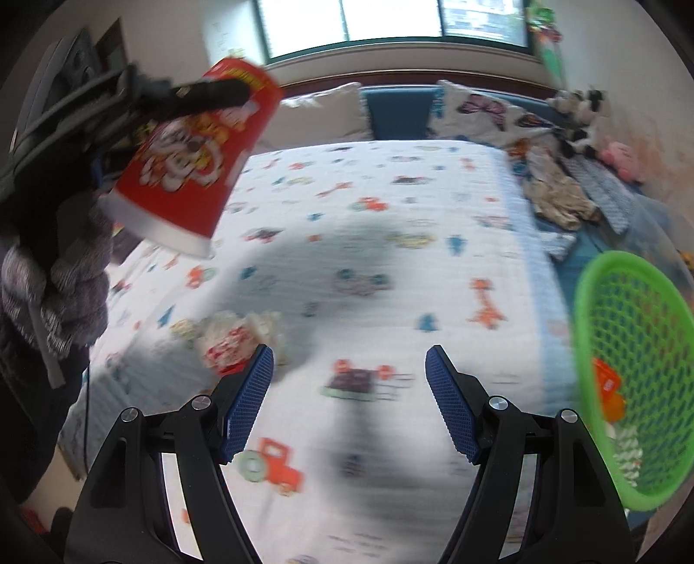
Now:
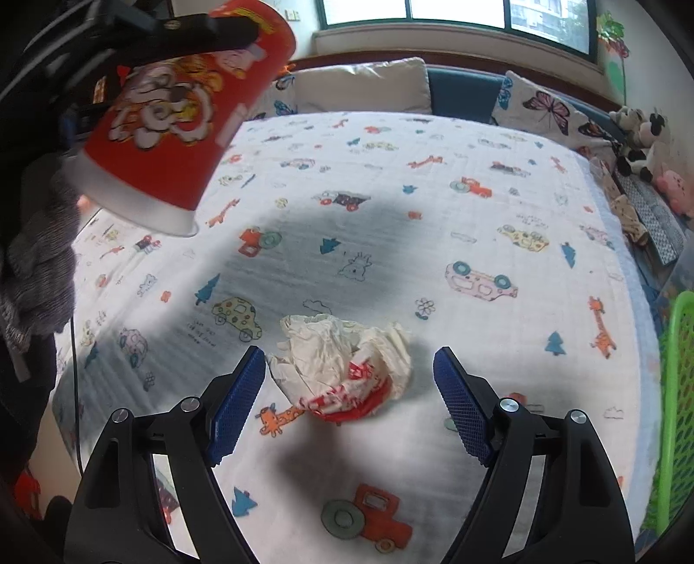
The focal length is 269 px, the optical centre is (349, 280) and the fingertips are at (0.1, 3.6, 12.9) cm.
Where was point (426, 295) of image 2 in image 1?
[312, 299]
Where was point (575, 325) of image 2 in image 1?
[451, 305]
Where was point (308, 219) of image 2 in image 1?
[235, 254]
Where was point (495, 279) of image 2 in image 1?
[373, 278]
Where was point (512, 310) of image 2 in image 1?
[385, 300]
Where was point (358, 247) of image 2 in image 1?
[268, 270]
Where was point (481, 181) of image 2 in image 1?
[380, 197]
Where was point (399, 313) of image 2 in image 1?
[289, 314]
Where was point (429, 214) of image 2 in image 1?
[326, 235]
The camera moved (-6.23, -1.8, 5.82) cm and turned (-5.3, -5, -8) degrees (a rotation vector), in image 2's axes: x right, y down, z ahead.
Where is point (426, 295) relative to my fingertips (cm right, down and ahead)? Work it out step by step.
Match in image 1: (312, 299)
Lens distortion: small
With the camera's turn undone = (312, 299) rotated by (5.3, 5, 8) degrees = (335, 270)
Shift in x = 335 - 426 = -91 px
Pixels from centre = 335 - 349 = -14 px
Depth = (focal length × move right - pixels from centre × move ahead) / shift = (269 × (-6.23) - (-14) × 5.82) / (-91) = (-1675.87 - (-81.48)) / (-91) = -1594.39 / (-91) = 17.5 cm
Right of the camera ≈ 5.2 cm
Down from the camera ≈ 1.1 cm
From the fingertips = (right, down, depth) - fingertips = (5.2, 1.1, 17.5) - (0.1, 3.6, 12.9) = (5.1, -2.5, 4.6) cm
Would closing now pinch that exact spot? no
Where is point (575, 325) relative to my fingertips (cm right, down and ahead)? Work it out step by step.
Match in image 1: (451, 305)
Lens distortion: too large to triangulate
Depth ≈ 13.5 cm
Right of the camera ≈ 15.8 cm
Down from the camera ≈ 3.2 cm
From the fingertips = (right, down, depth) - fingertips = (15.8, 3.2, 13.5) - (0.1, 3.6, 12.9) = (15.7, -0.4, 0.6) cm
Would closing now pinch that exact spot? no
